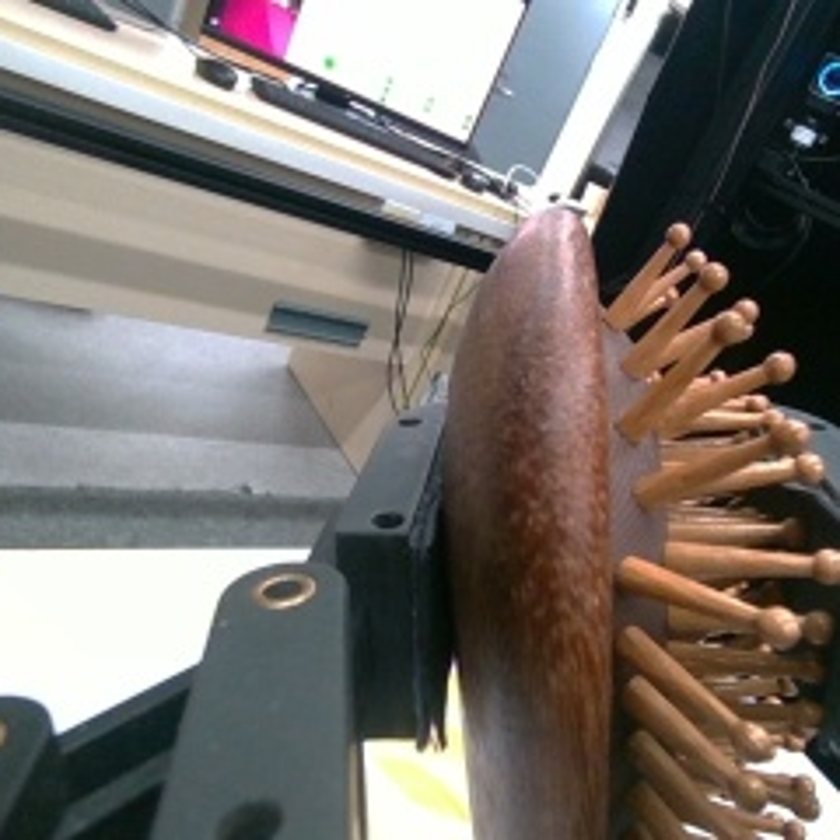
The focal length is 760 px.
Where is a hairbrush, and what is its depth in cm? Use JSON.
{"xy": [537, 540], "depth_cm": 7.1}
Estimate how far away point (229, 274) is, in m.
1.408
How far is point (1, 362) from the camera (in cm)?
161.9
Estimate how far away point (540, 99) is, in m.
4.781
